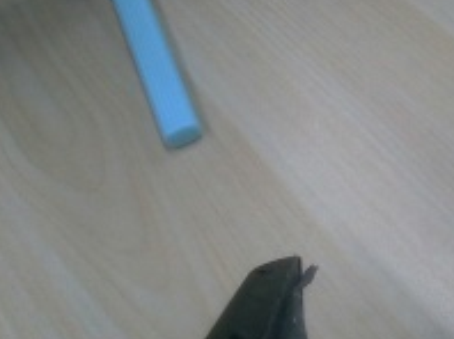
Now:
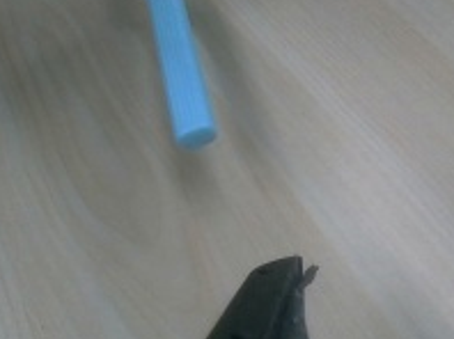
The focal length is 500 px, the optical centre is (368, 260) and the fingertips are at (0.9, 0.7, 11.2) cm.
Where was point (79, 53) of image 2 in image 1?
[16, 11]
